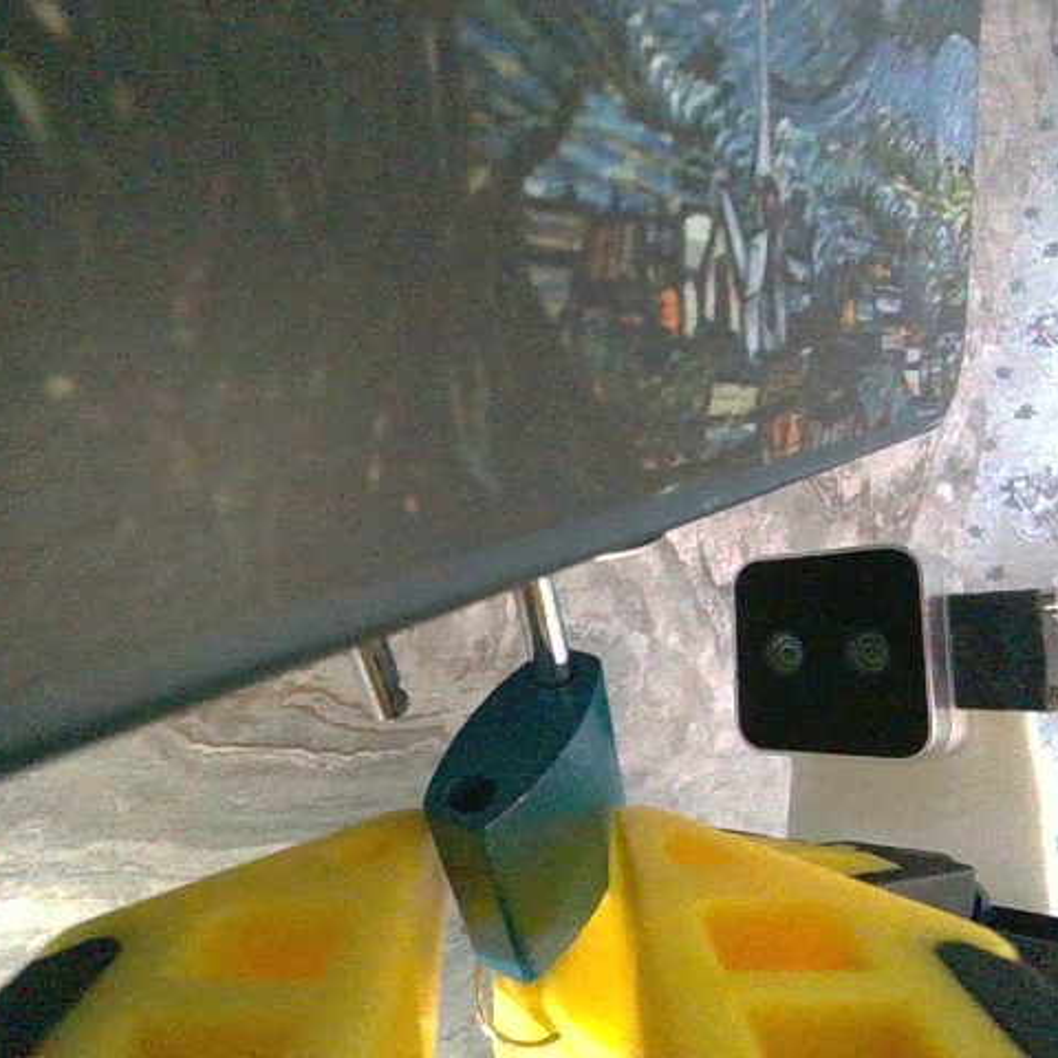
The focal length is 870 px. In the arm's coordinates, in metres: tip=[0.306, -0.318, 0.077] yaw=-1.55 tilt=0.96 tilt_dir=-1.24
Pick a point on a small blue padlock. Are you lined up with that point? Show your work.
Small blue padlock: pixel (525, 805)
Where the gripper would land if lowered straight down: (525, 855)
Error right in the image ≈ -0.007 m
Error up in the image ≈ 0.010 m
Image right, in the arm's axes = (cos(yaw), sin(yaw)) = (cos(-1.55), sin(-1.55)) = (0.021, -1.000)
Image up, in the arm's axes = (-sin(yaw), cos(yaw)) = (1.000, 0.021)
Move = error right * image right + error up * image up = -0.007 * (0.021, -1.000) + 0.010 * (1.000, 0.021) = (0.010, 0.007) m
Target = tip + move = (0.306, -0.318) + (0.010, 0.007) = (0.316, -0.311) m
Length of the move = sqrt(0.010^2 + 0.007^2) = 0.012 m
Lined up (within 0.02 m)? 0.012 < 0.02, so yes
